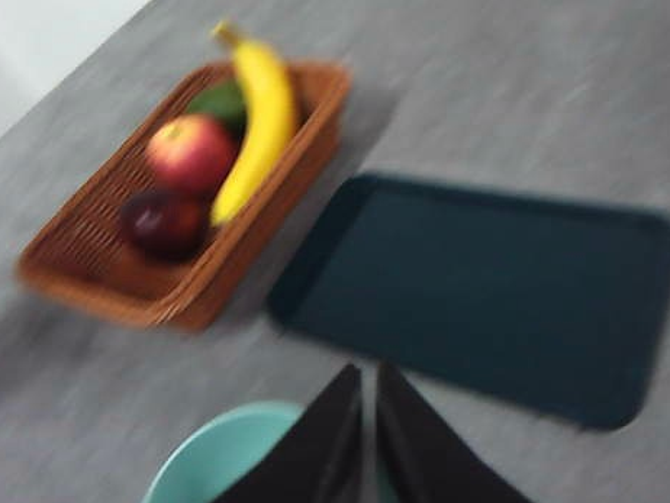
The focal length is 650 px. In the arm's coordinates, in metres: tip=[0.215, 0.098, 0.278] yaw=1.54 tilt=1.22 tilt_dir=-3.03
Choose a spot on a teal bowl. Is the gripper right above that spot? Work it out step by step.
Teal bowl: pixel (216, 468)
Going straight down, the gripper lands: below the image
Offset right in the image ≈ -0.168 m
Offset up in the image ≈ 0.113 m
Image right, in the arm's axes = (cos(yaw), sin(yaw)) = (cos(1.54), sin(1.54)) = (0.031, 1.000)
Image up, in the arm's axes = (-sin(yaw), cos(yaw)) = (-1.000, 0.031)
Move = offset right × image right + offset up × image up = -0.168 × (0.031, 1.000) + 0.113 × (-1.000, 0.031) = (-0.118, -0.164) m
Goal = tip + move = (0.215, 0.098) + (-0.118, -0.164) = (0.097, -0.066) m
Distance to move = √((-0.118)² + (-0.164)²) = 0.202 m
Lined up (within 0.02 m)? 0.202 ≥ 0.02, so no
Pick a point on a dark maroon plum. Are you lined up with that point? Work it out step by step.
Dark maroon plum: pixel (163, 222)
Going straight down, the gripper lands: below the image
Offset right in the image ≈ -0.235 m
Offset up in the image ≈ 0.311 m
Image right, in the arm's axes = (cos(yaw), sin(yaw)) = (cos(1.54), sin(1.54)) = (0.031, 1.000)
Image up, in the arm's axes = (-sin(yaw), cos(yaw)) = (-1.000, 0.031)
Move = offset right × image right + offset up × image up = -0.235 × (0.031, 1.000) + 0.311 × (-1.000, 0.031) = (-0.318, -0.225) m
Goal = tip + move = (0.215, 0.098) + (-0.318, -0.225) = (-0.103, -0.127) m
Distance to move = √((-0.318)² + (-0.225)²) = 0.390 m
Lined up (within 0.02 m)? 0.390 ≥ 0.02, so no
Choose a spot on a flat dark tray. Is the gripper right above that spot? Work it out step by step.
Flat dark tray: pixel (485, 289)
Going straight down, the gripper lands: below the image
Offset right in the image ≈ -0.001 m
Offset up in the image ≈ 0.228 m
Image right, in the arm's axes = (cos(yaw), sin(yaw)) = (cos(1.54), sin(1.54)) = (0.031, 1.000)
Image up, in the arm's axes = (-sin(yaw), cos(yaw)) = (-1.000, 0.031)
Move = offset right × image right + offset up × image up = -0.001 × (0.031, 1.000) + 0.228 × (-1.000, 0.031) = (-0.228, 0.006) m
Goal = tip + move = (0.215, 0.098) + (-0.228, 0.006) = (-0.013, 0.104) m
Distance to move = √((-0.228)² + 0.006²) = 0.228 m
Lined up (within 0.02 m)? 0.228 ≥ 0.02, so no
